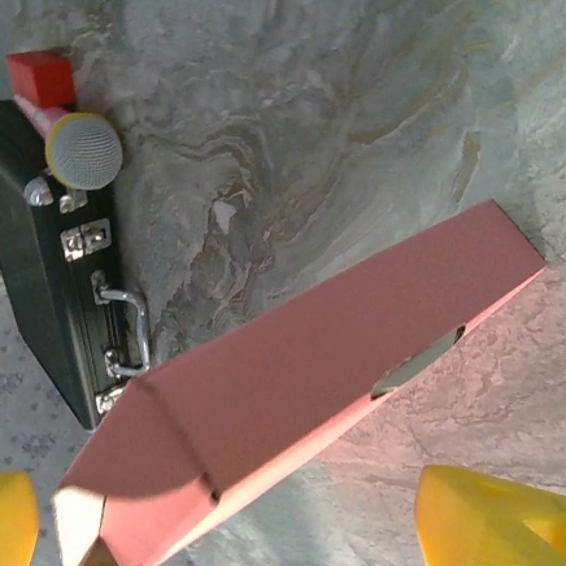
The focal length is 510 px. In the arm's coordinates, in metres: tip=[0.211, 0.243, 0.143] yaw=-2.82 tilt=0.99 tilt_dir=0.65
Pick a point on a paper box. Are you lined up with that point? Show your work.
Paper box: at (207, 431)
Where the gripper would land if lowered vertically: (261, 471)
Offset right in the picture ≈ -0.011 m
Offset up in the picture ≈ 0.004 m
Picture right, in the arm's axes = (cos(yaw), sin(yaw)) = (cos(-2.82), sin(-2.82)) = (-0.949, -0.316)
Picture up, in the arm's axes = (-sin(yaw), cos(yaw)) = (0.316, -0.949)
Move = offset right × picture right + offset up × picture up = -0.011 × (-0.949, -0.316) + 0.004 × (0.316, -0.949) = (0.012, 0.000) m
Goal = tip + move = (0.211, 0.243) + (0.012, 0.000) = (0.223, 0.243) m
Length of the move = √(0.012² + 0.000²) = 0.012 m
Lined up (within 0.02 m)? 0.012 < 0.02, so yes
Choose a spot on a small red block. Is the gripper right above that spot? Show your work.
Small red block: at (39, 74)
Where the gripper would land if lowered vertically: (261, 471)
Offset right in the picture ≈ -0.357 m
Offset up in the picture ≈ -0.025 m, ignoring height (the point only appears above the landing spot because of the viewpoint)
Picture right, in the arm's axes = (cos(yaw), sin(yaw)) = (cos(-2.82), sin(-2.82)) = (-0.949, -0.316)
Picture up, in the arm's axes = (-sin(yaw), cos(yaw)) = (0.316, -0.949)
Move = offset right × picture right + offset up × picture up = -0.357 × (-0.949, -0.316) + (-0.025) × (0.316, -0.949) = (0.331, 0.137) m
Goal = tip + move = (0.211, 0.243) + (0.331, 0.137) = (0.542, 0.380) m
Length of the move = √(0.331² + 0.137²) = 0.358 m
Lined up (within 0.02 m)? 0.358 ≥ 0.02, so no
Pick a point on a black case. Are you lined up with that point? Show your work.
Black case: at (56, 251)
Where the gripper would land if lowered vertically: (261, 471)
Offset right in the picture ≈ -0.302 m
Offset up in the picture ≈ -0.138 m, ignoring height (the point only appears above the landing spot because of the viewpoint)
Picture right, in the arm's axes = (cos(yaw), sin(yaw)) = (cos(-2.82), sin(-2.82)) = (-0.949, -0.316)
Picture up, in the arm's axes = (-sin(yaw), cos(yaw)) = (0.316, -0.949)
Move = offset right × picture right + offset up × picture up = -0.302 × (-0.949, -0.316) + (-0.138) × (0.316, -0.949) = (0.243, 0.226) m
Goal = tip + move = (0.211, 0.243) + (0.243, 0.226) = (0.454, 0.469) m
Length of the move = √(0.243² + 0.226²) = 0.332 m
Lined up (within 0.02 m)? 0.332 ≥ 0.02, so no
